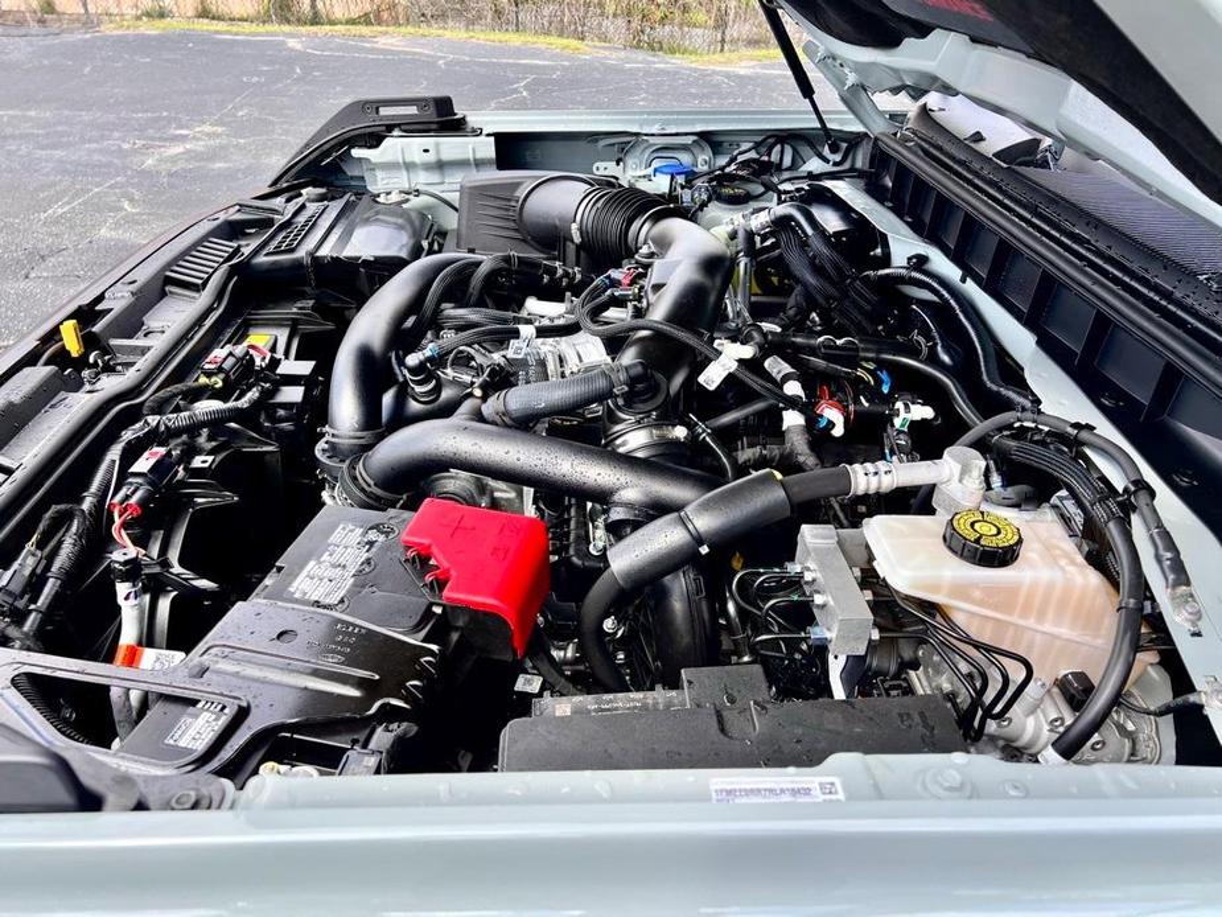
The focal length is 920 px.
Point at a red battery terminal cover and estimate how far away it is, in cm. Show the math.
Location: (485, 560)
Opposite edges: (419, 509), (542, 605)
Span in the image = √((542 − 419)² + (605 − 509)²) = 156 px
Physical span ≈ 11.9 cm
Depth = focal length × physical span / span in the image = 920 × 11.9 / 156 = 70.2 cm
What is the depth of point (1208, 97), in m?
0.465
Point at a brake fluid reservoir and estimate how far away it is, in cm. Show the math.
Location: (1003, 584)
Opposite edges: (865, 521), (1151, 656)
Span in the image = √((1151 − 865)² + (656 − 521)²) = 316 px
Physical span ≈ 21.1 cm
Depth = focal length × physical span / span in the image = 920 × 21.1 / 316 = 61.4 cm
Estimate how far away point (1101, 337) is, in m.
0.745
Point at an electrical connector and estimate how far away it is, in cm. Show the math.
Location: (147, 480)
Opposite edges: (116, 512), (179, 447)
Span in the image = √((179 − 116)² + (512 − 447)²) = 91 px
Physical span ≈ 7.6 cm
Depth = focal length × physical span / span in the image = 920 × 7.6 / 91 = 76.8 cm
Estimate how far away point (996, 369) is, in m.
0.844
